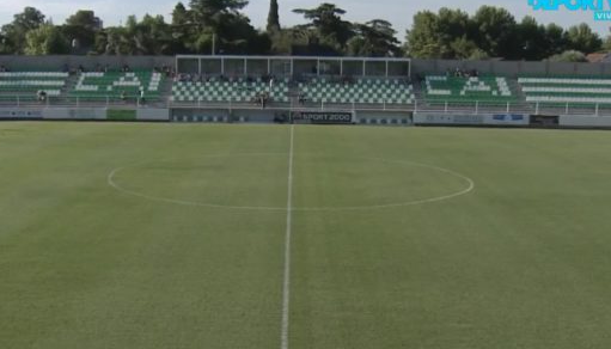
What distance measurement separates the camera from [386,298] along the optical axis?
1157cm

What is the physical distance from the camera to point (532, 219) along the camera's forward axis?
705 inches

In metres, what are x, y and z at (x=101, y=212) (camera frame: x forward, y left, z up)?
(17.88, 5.05, -0.93)

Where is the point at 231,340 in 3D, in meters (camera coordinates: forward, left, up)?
(9.71, 0.99, -2.21)

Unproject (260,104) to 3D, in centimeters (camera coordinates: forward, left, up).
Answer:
(5628, 352, 541)

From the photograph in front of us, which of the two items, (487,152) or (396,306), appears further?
(487,152)

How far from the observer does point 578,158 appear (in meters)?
31.6

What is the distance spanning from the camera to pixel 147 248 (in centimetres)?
1449

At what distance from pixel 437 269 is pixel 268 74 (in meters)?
52.0

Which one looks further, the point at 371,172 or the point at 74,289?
the point at 371,172

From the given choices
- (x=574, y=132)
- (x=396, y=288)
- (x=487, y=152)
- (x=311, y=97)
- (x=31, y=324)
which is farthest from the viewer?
(x=311, y=97)

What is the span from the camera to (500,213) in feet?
60.9

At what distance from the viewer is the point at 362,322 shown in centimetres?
1048

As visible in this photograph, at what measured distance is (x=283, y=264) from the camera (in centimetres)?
1338

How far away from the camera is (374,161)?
28.8 metres

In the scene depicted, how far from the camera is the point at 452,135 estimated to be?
43.1 m

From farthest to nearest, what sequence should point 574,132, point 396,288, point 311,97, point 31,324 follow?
point 311,97 → point 574,132 → point 396,288 → point 31,324

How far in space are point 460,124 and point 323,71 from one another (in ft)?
51.8

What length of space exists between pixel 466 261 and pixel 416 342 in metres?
4.43

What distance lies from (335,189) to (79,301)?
11.4 m

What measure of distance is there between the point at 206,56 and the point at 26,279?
174 feet

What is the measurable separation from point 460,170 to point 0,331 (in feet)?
64.6

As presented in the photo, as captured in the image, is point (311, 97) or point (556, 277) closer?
point (556, 277)
